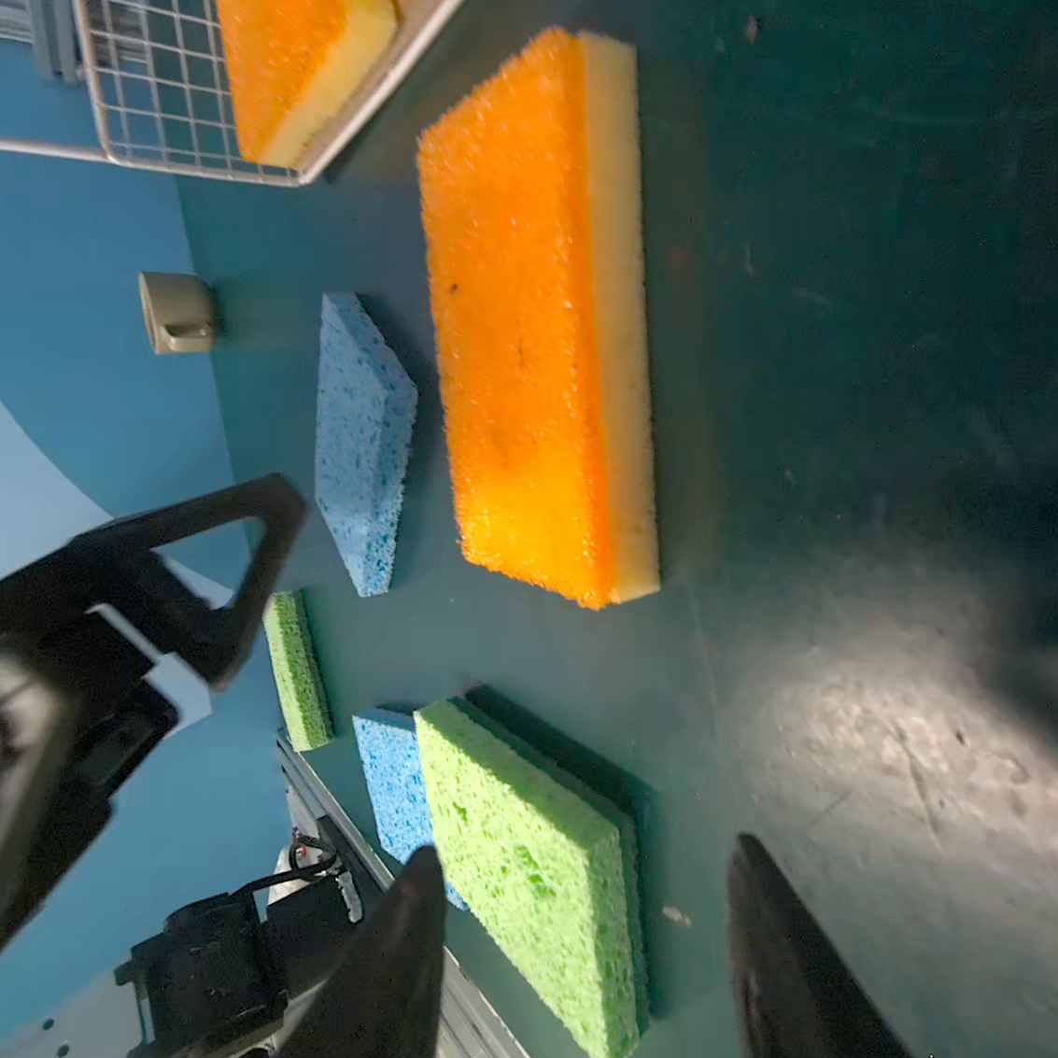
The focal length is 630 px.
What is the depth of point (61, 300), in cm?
63.0
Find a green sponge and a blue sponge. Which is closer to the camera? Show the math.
Green sponge: at (533, 842), depth ≈ 19.9 cm
Blue sponge: at (365, 387), depth ≈ 26.6 cm
Depths: 19.9 < 26.6
Closer to the camera: green sponge
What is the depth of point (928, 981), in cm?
11.9
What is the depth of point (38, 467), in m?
0.624
